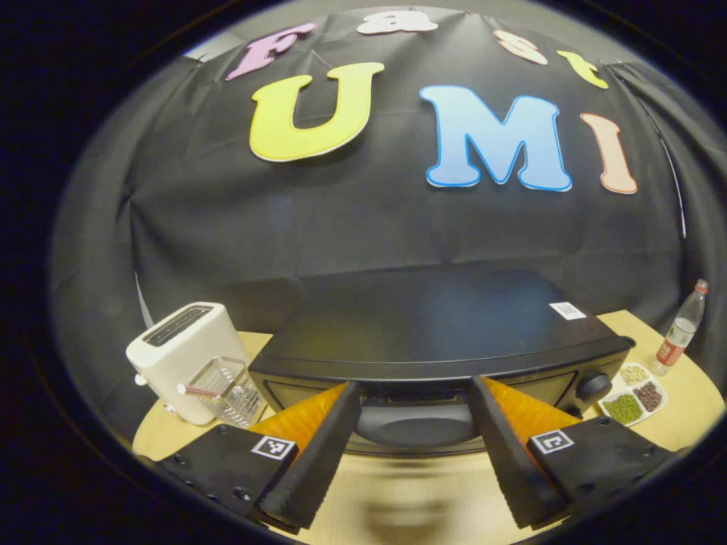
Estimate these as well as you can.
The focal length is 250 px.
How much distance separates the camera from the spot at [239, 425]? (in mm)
257 millimetres
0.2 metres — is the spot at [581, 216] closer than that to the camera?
No
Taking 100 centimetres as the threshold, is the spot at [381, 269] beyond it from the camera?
No
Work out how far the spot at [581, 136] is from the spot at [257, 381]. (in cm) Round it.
76 centimetres
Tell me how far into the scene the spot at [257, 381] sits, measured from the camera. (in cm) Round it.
17 centimetres
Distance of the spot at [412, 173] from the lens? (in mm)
419 millimetres
